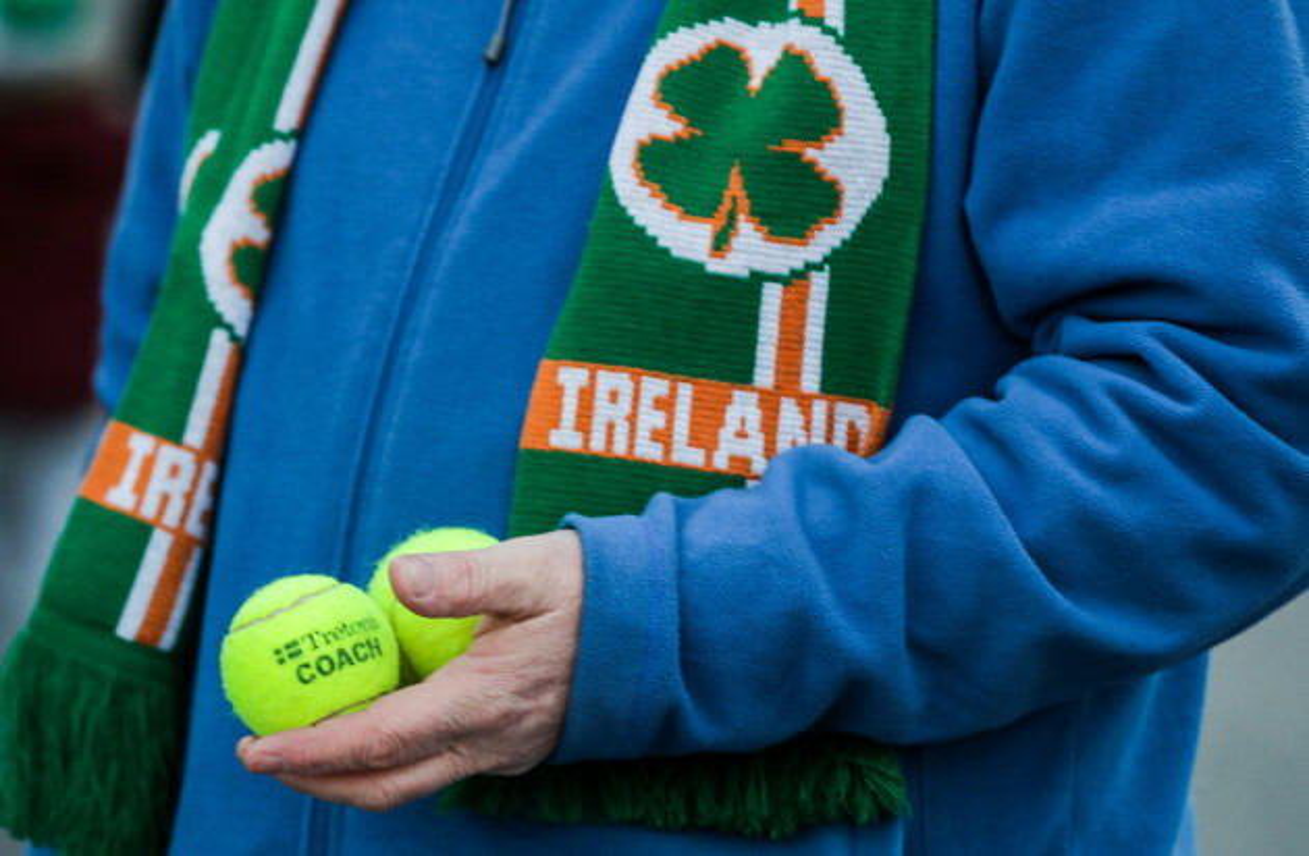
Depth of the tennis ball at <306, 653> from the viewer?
0.832 m from the camera.
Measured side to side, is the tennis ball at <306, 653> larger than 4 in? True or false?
false
